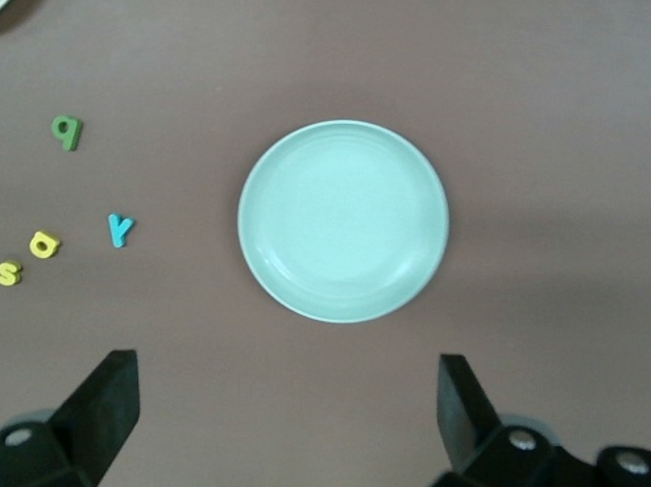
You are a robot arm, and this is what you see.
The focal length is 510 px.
TCP lateral offset to the green plate at (344, 219) (cm)	right by 3.2
forward gap from the jaw tips along the approach axis to the green plate at (344, 219) (cm)	34.4
